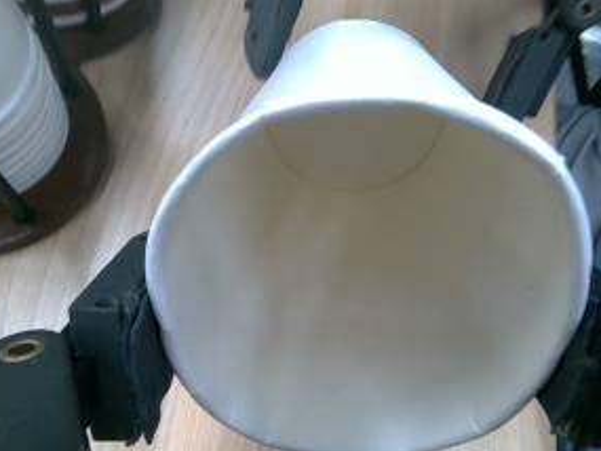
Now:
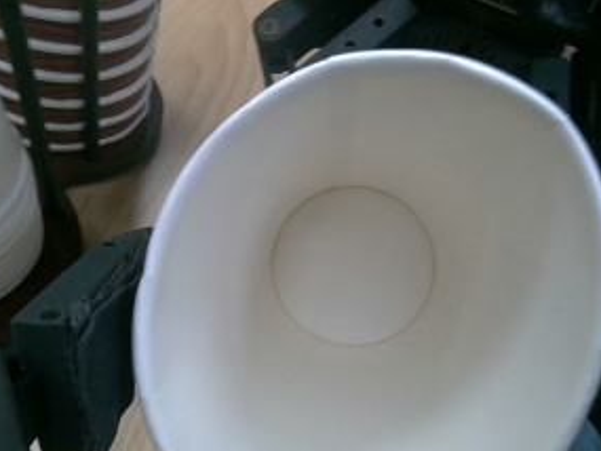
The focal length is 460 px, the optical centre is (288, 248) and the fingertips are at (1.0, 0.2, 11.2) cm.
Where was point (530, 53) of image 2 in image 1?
out of view
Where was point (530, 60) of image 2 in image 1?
out of view
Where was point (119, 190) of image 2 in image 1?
[130, 61]
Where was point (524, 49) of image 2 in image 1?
out of view
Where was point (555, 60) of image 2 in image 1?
out of view
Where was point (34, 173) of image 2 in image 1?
[44, 49]
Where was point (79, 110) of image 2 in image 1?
out of view
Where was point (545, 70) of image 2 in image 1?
out of view
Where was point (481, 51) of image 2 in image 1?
out of view
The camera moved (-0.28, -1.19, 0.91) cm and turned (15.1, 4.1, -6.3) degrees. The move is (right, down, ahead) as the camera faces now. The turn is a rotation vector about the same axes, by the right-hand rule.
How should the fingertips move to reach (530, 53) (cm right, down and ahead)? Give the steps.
In image 1: out of view, so can't triangulate
Depth: about 13.6 cm
Right of the camera = (x - centre x) * depth / focal length = (530 - 288) * 13.6 / 460 = 7.2 cm
Down from the camera = (y - centre y) * depth / focal length = (53 - 248) * 13.6 / 460 = -5.8 cm
From the fingertips = (right, down, depth) - fingertips = (7.2, -5.8, 13.6) - (1.0, 0.2, 11.2) = (6.2, -6.0, 2.4) cm
Is that point where the fingertips would close? no
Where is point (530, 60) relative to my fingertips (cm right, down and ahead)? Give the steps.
In image 1: out of view, so can't triangulate
Depth: about 13.5 cm
Right of the camera = (x - centre x) * depth / focal length = (530 - 288) * 13.5 / 460 = 7.1 cm
Down from the camera = (y - centre y) * depth / focal length = (60 - 248) * 13.5 / 460 = -5.5 cm
From the fingertips = (right, down, depth) - fingertips = (7.1, -5.5, 13.5) - (1.0, 0.2, 11.2) = (6.1, -5.7, 2.3) cm
Is that point where the fingertips would close? no
